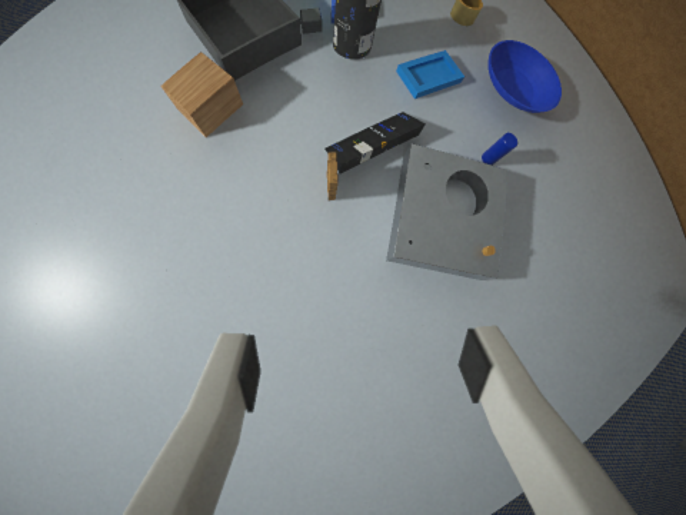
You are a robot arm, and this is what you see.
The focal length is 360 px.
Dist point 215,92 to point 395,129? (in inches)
8.4 inches
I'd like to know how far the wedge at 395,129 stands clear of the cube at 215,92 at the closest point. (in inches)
4.8 inches
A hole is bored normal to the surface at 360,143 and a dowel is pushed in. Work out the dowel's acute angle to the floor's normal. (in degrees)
41 deg
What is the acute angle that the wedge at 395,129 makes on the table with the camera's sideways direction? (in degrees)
29 deg
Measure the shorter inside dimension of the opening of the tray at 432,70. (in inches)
1.2 inches
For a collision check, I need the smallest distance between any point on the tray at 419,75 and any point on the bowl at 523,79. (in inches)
1.4 inches
